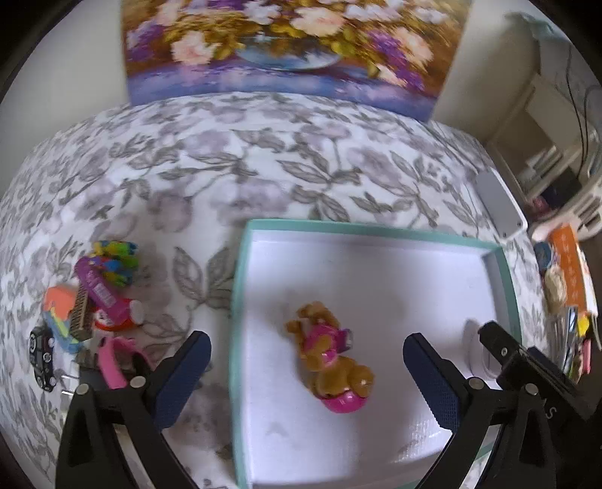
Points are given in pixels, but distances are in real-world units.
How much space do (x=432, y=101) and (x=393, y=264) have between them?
0.345m

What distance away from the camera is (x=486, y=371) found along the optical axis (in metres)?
0.152

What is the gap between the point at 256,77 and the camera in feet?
0.916

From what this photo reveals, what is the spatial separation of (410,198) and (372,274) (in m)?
0.118

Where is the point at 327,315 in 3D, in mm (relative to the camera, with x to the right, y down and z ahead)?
(15, 33, 150)

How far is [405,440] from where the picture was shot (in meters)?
0.141

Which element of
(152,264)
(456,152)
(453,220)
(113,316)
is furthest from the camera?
(456,152)

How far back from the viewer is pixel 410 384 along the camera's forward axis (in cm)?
16.1

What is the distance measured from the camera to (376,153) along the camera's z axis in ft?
0.872

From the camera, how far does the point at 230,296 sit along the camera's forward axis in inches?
6.89

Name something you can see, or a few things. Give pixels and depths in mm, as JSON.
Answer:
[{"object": "toy dog", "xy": [331, 361], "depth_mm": 131}, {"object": "teal-rimmed tray", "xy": [238, 301], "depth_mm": 149}, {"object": "grey floral cloth", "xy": [226, 169], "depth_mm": 222}]

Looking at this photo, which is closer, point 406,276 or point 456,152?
point 406,276

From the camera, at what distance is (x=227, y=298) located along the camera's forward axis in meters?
0.174

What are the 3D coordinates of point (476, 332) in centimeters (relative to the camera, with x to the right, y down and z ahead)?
(17.9, 7.1, 18.5)

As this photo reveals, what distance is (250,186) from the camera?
214mm

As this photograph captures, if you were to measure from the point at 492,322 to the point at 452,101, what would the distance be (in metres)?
0.491

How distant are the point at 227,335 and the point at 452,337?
0.202 meters

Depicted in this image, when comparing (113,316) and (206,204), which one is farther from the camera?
(206,204)
